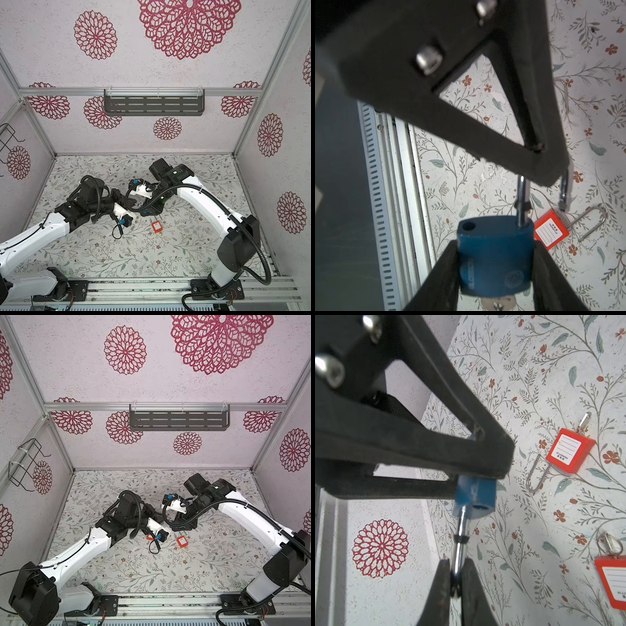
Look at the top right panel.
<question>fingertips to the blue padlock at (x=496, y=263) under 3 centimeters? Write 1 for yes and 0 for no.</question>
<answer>1</answer>
